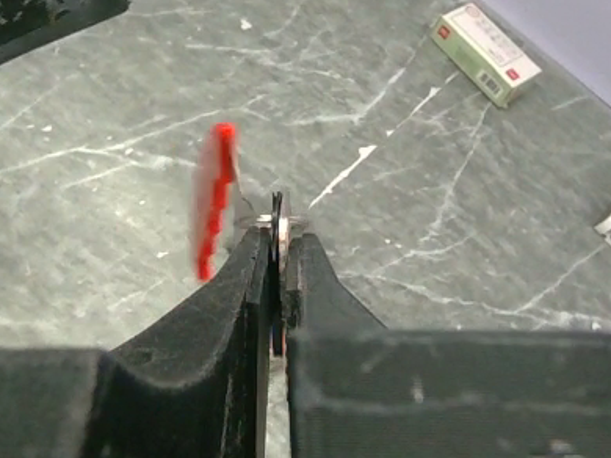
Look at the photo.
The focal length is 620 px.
What's the camera's distance to the spot at <270, 24>? No need to be exact. Write numbers in words. six hundred twelve millimetres
Determine the distance from the spot at <154, 157> to the spot at <448, 96>. No need to be exact. Write numbers in words. three hundred fifteen millimetres
Checking: how far is the spot at <141, 119> from the spot at <585, 275>? No need to be exact. Write numbers in words. four hundred thirty-two millimetres
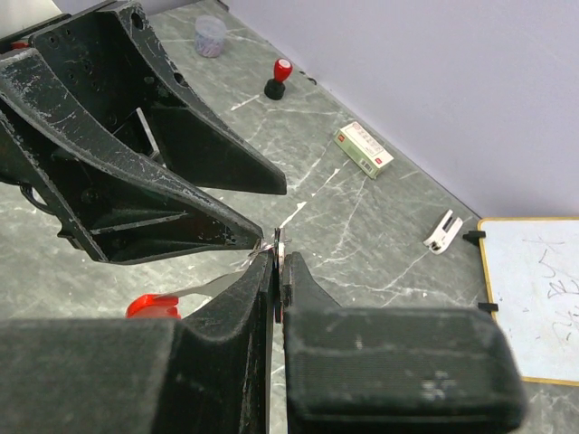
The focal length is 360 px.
What's the camera's distance to the spot at <35, 363>? No need to be exact. Write numbers in words. thirty-one millimetres
Determine the distance from the spot at <532, 387> to the spot at <256, 181>. No need to be exact. Write numbers in words. six hundred forty-seven millimetres
Checking: how far is the spot at <528, 214> from the spot at <202, 321>? No need to be exact. Write numbers in words. eight hundred sixteen millimetres
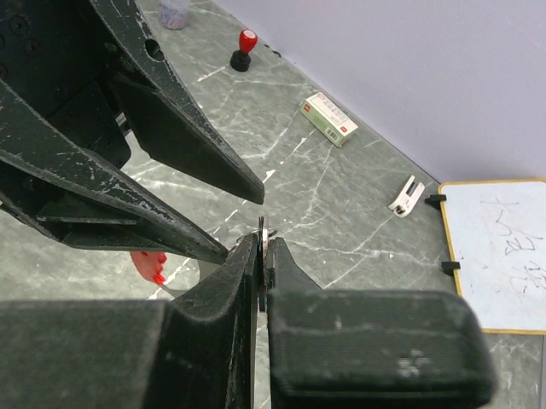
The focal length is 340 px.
What's the camera's distance to the spot at <397, 160>? No need to be exact. Write numbers in words. seven hundred forty-one millimetres
Determine the distance from the spot at <249, 13> to the spot at <474, 36>. No need to be exact. Write numbers in words. four hundred seventy-five millimetres
Checking: how far is the spot at <450, 227> from the spot at <49, 117>? No need to be exact. Write numbers in words. six hundred seventy-three millimetres
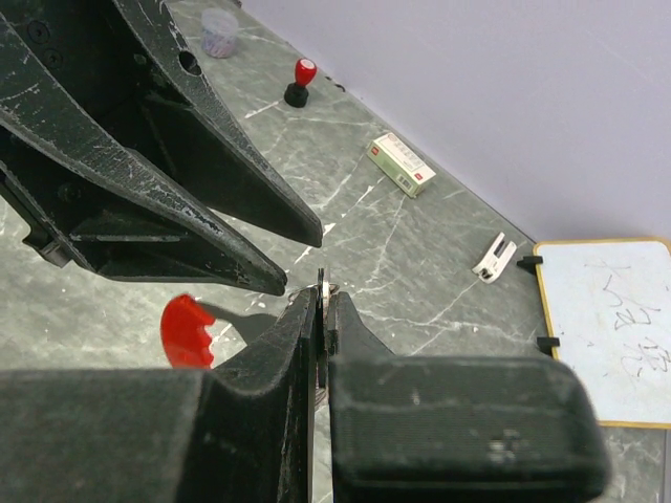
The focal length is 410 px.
What's the camera's distance to the spot at <500, 197>? No need to be exact. Write numbers in words. seven hundred eighty-one millimetres
Determine the distance from the spot at <290, 130> to the spot at <369, 219>. No need to be exact. Write numbers in words. two hundred millimetres
Checking: how far is the spot at <395, 46> from the spot at <373, 17>? No need to be exact. Write numbers in words. sixty-one millimetres
